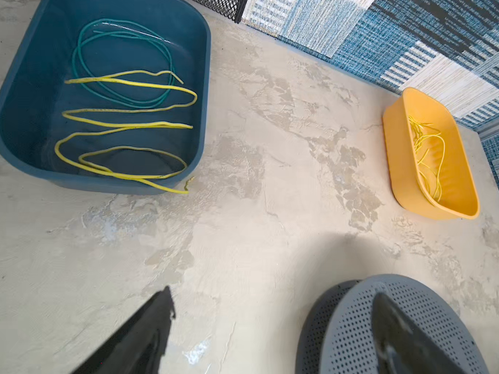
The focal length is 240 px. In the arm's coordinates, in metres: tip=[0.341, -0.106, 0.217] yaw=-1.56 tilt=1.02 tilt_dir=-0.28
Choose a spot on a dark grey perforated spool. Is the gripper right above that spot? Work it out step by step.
Dark grey perforated spool: at (349, 358)
Going straight down, the gripper lands at: (187, 308)
Gap right in the image ≈ 0.149 m
Gap up in the image ≈ -0.043 m
Image right, in the arm's axes = (cos(yaw), sin(yaw)) = (cos(-1.56), sin(-1.56)) = (0.011, -1.000)
Image up, in the arm's axes = (-sin(yaw), cos(yaw)) = (1.000, 0.011)
Move = gap right * image right + gap up * image up = 0.149 * (0.011, -1.000) + (-0.043) * (1.000, 0.011) = (-0.041, -0.149) m
New position = tip + move = (0.341, -0.106) + (-0.041, -0.149) = (0.300, -0.255) m
Length of the move = sqrt((-0.041)^2 + (-0.149)^2) = 0.155 m
Lined up (within 0.02 m)? 0.155 >= 0.02, so no
